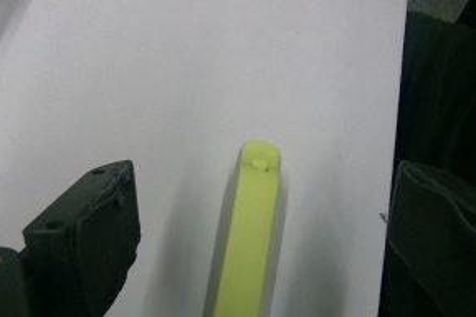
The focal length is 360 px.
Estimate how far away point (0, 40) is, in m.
0.13
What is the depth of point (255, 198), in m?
0.12
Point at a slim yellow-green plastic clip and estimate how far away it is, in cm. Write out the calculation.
Pixel: (240, 289)
Edge pixels: (227, 242), (268, 248)
Size in pixels = sqrt((268 - 227)^2 + (248 - 242)^2) = 41 px
Actual size ≈ 1.3 cm
Distance from the camera = focal length * actual size / size in pixels = 360 * 1.3 / 41 = 11.4 cm
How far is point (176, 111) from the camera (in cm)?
13.2
